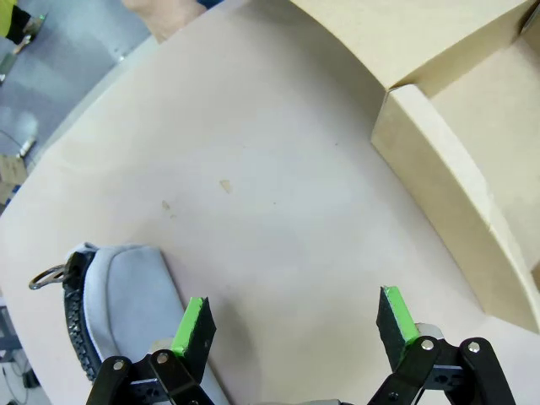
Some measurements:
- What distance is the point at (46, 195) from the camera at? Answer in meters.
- About 0.305 m
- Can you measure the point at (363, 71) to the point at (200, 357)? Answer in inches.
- About 10.3 in
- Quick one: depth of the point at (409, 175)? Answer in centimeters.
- About 21.2 cm
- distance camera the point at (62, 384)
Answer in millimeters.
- About 270 mm
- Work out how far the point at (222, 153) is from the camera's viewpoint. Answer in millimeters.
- About 268 mm
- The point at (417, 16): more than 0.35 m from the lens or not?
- No
